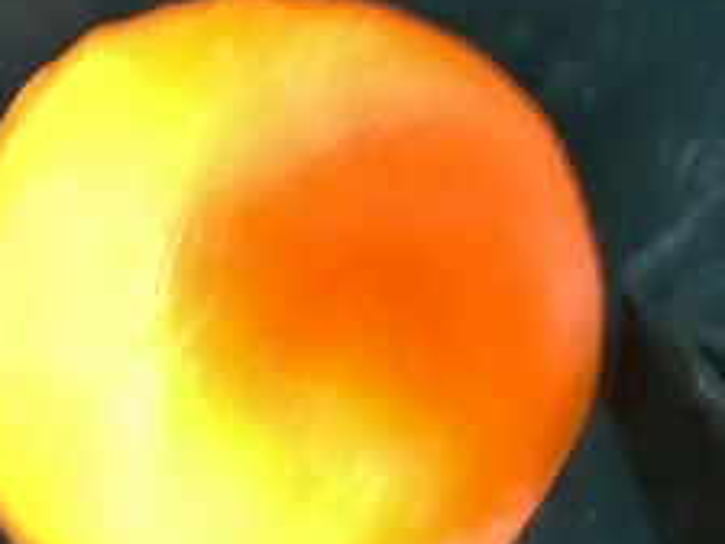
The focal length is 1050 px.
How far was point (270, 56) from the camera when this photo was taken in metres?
0.097

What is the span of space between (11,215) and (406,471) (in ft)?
0.141

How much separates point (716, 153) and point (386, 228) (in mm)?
105

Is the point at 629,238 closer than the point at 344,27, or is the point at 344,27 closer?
the point at 344,27

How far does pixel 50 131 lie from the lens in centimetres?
9.4

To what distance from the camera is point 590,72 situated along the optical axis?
17.2cm

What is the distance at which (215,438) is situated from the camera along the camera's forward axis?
0.087 m

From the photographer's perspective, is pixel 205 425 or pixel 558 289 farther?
pixel 558 289

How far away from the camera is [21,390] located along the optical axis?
0.092 meters

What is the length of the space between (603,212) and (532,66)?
0.086 ft

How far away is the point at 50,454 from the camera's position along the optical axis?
9.0cm

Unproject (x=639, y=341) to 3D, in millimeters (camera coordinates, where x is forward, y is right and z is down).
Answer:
(112, 27, 7)

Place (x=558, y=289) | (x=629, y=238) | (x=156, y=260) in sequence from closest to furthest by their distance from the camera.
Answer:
(x=156, y=260) < (x=558, y=289) < (x=629, y=238)

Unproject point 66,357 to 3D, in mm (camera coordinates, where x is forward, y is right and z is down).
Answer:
(89, -26, 7)

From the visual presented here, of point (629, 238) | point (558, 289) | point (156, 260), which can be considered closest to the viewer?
point (156, 260)

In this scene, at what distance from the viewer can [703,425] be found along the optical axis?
0.108 m

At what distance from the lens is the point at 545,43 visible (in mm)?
168

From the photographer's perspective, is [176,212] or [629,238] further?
[629,238]

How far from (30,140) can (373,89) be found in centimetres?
3.2

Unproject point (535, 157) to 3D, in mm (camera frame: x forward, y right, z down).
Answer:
(110, 16, -11)

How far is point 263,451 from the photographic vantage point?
89 millimetres

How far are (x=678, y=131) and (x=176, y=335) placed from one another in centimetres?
11.7
